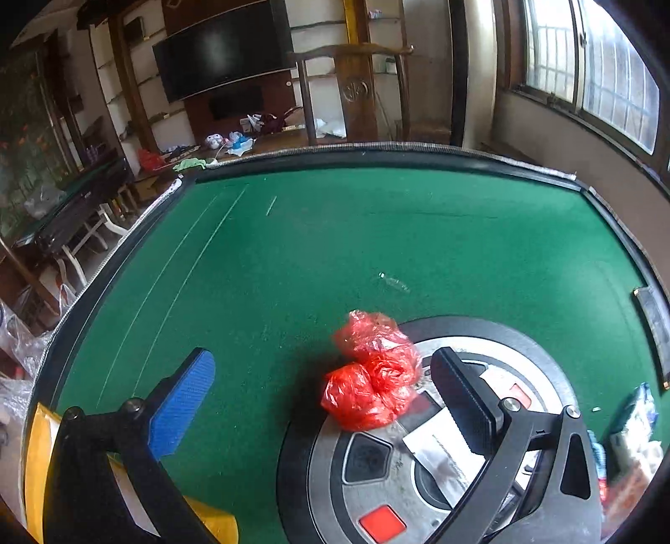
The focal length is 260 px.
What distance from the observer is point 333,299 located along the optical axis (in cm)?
21.2

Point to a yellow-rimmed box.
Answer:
(35, 456)

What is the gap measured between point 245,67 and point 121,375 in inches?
88.68

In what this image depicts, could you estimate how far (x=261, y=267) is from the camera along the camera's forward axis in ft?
0.816

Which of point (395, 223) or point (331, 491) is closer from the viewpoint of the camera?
point (331, 491)

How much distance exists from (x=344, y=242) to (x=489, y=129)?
192.2 centimetres

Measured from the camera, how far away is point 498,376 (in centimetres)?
13.7

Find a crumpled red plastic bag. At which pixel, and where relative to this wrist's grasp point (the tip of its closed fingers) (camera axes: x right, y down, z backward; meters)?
[372,372], offset (0.027, 0.016, 0.003)

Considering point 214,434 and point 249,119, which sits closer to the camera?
point 214,434

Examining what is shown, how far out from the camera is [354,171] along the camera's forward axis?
0.371 meters

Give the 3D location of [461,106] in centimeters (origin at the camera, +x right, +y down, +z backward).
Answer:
(95.4, -116.6, -130.3)

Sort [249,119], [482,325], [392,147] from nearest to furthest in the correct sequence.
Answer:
1. [482,325]
2. [392,147]
3. [249,119]

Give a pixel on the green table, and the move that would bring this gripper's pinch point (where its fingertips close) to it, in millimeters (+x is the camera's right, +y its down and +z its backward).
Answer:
[335,234], offset (14, -79, -140)

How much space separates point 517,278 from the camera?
0.659 ft

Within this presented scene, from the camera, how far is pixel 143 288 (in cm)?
24.9

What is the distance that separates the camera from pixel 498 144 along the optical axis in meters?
1.316

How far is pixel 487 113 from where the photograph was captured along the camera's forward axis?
1.274m

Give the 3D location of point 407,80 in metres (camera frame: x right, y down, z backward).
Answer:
(0.646, -1.483, -1.467)

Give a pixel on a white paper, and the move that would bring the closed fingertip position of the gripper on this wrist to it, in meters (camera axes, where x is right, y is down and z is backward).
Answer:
(444, 452), offset (0.074, 0.072, 0.013)

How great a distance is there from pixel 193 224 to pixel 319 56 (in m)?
0.807

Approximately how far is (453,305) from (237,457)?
0.647 ft
